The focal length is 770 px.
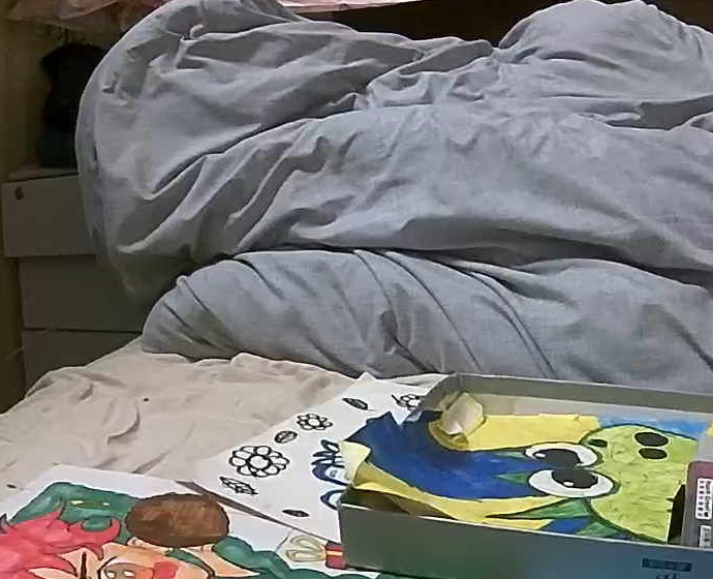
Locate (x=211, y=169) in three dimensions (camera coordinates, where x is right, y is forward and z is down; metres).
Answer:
(-0.164, 0.855, -0.137)

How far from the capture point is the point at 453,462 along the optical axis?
0.509 metres

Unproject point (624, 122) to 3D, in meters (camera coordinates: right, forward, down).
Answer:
(0.267, 0.749, -0.178)

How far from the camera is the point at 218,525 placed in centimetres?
43.3

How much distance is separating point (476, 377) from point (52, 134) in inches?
38.88

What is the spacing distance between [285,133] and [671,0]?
0.889 m

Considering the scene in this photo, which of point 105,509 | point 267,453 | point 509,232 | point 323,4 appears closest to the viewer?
point 105,509

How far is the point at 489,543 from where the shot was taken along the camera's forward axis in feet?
1.163

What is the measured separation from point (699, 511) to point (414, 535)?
149 mm

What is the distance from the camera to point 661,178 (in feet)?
2.149

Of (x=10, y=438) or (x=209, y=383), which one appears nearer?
(x=10, y=438)

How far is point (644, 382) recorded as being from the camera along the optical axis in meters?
0.581

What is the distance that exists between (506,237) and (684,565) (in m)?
0.413

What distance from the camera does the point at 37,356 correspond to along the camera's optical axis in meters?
1.295

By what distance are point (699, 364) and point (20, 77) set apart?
1199mm

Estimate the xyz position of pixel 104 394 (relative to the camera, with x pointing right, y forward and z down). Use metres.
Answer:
(-0.232, 0.678, 0.089)

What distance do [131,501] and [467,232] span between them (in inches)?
15.43

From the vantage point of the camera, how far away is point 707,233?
0.625 metres

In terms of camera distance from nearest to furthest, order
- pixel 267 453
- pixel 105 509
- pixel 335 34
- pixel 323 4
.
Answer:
pixel 105 509 < pixel 267 453 < pixel 335 34 < pixel 323 4

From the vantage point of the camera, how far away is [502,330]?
64.5 cm

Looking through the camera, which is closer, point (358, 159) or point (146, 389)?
point (146, 389)

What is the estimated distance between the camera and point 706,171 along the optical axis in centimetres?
65.4

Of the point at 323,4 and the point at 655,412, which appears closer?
the point at 655,412
